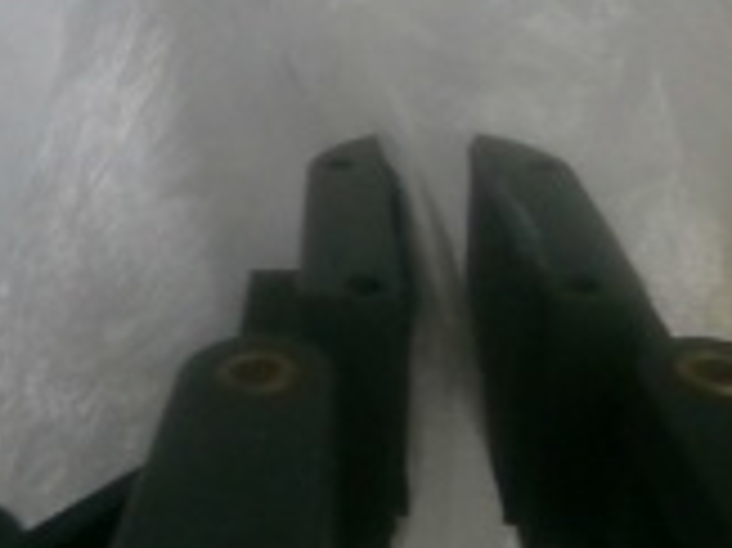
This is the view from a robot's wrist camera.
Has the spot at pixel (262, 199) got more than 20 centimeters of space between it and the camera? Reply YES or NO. NO
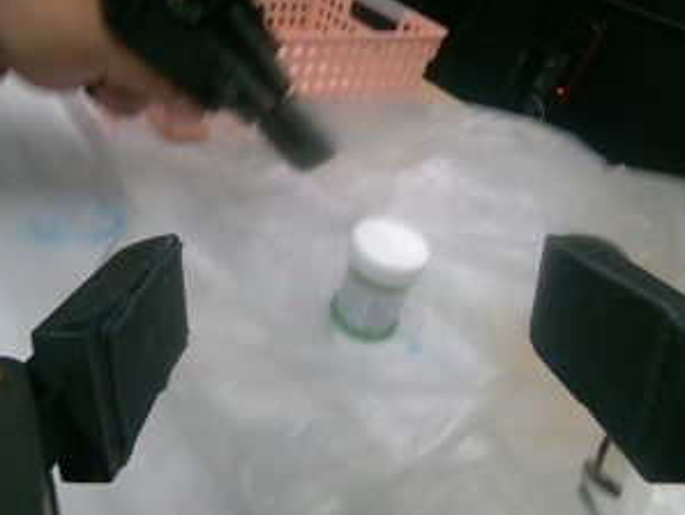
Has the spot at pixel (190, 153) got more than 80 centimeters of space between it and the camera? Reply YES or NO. NO
